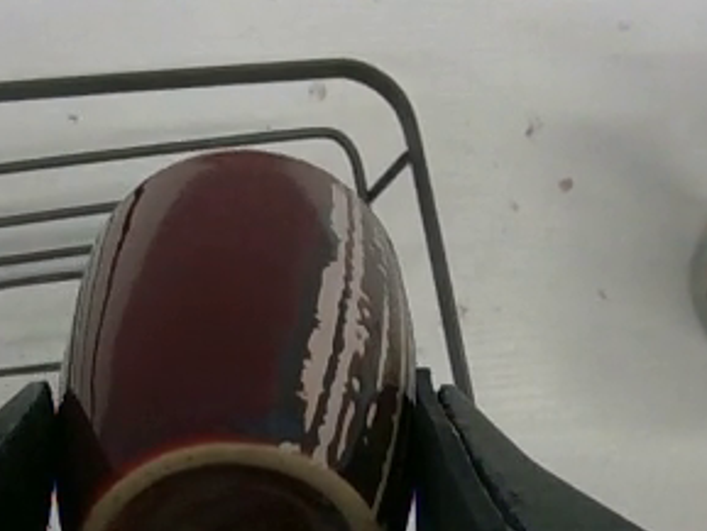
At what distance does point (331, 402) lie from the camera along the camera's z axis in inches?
4.97

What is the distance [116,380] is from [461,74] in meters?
0.30

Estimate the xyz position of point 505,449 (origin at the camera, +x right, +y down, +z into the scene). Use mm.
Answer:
(18, 22, 116)

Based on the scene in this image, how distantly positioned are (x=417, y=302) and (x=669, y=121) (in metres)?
0.14

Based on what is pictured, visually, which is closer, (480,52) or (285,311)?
(285,311)

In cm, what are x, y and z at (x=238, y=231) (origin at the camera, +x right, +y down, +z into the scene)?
(-1.8, -0.5, 14.6)

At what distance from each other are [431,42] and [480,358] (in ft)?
0.44

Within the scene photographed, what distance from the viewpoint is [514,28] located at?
410 mm

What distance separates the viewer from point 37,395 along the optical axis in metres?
0.14

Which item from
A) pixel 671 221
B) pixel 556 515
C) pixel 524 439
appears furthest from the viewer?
pixel 671 221

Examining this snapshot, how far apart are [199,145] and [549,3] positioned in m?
0.16

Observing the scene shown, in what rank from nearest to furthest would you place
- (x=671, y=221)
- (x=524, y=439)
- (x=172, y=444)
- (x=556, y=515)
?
(x=556, y=515)
(x=172, y=444)
(x=524, y=439)
(x=671, y=221)

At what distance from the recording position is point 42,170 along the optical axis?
1.195 feet

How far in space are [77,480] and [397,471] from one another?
4.4cm

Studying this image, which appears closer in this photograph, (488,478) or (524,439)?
(488,478)

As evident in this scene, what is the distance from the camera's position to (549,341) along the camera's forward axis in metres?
0.38

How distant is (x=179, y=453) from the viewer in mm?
117

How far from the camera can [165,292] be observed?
0.14 meters

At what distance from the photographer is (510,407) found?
0.37 meters

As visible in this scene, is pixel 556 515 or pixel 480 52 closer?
pixel 556 515

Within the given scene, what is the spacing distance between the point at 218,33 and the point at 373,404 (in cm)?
28.7

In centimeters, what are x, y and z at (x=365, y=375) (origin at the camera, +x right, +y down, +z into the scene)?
(0.2, 1.5, 13.4)

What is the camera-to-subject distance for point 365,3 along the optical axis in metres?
0.40
